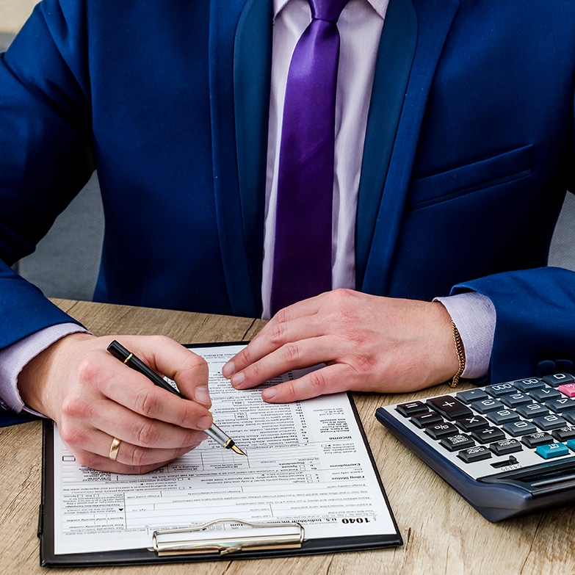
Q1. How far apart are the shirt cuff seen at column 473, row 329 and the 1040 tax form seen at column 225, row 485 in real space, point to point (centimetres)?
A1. 27.3

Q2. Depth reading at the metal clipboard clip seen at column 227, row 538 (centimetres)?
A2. 71.4

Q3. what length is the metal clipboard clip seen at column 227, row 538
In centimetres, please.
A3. 9.3

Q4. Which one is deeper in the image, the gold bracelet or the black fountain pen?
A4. gold bracelet

